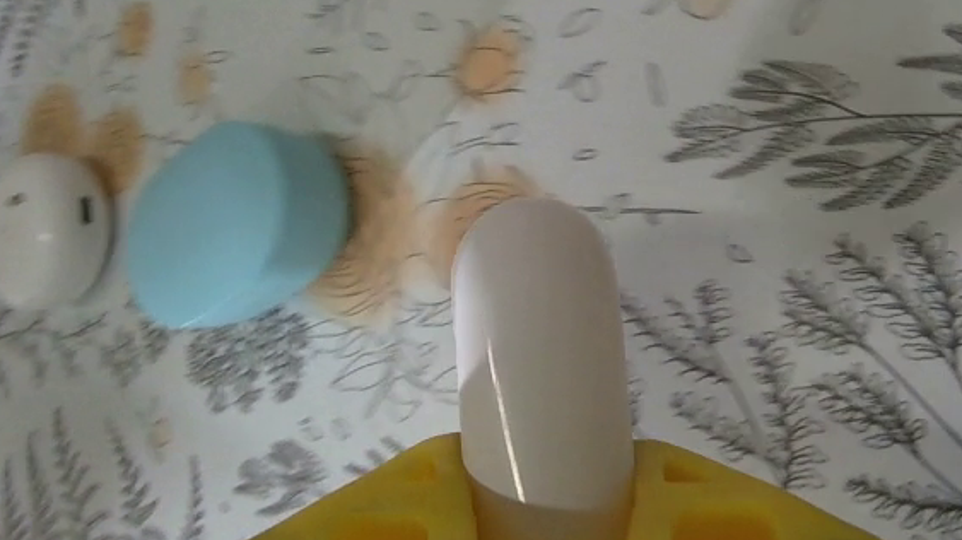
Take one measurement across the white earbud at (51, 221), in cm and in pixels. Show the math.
Real size: about 4.7 cm
Endpoints: (51, 154), (51, 306)
Size in pixels = 306 - 154 = 152 px
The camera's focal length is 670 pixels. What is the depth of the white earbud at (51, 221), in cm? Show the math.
Depth = focal length * real size / size in pixels = 670 * 4.7 / 152 = 20.7 cm
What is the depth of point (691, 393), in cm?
12.1
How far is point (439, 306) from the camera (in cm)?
14.8
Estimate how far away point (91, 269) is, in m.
0.204
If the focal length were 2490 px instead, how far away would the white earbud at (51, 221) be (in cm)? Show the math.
Depth = focal length * real size / size in pixels = 2490 * 4.7 / 152 = 77.0 cm
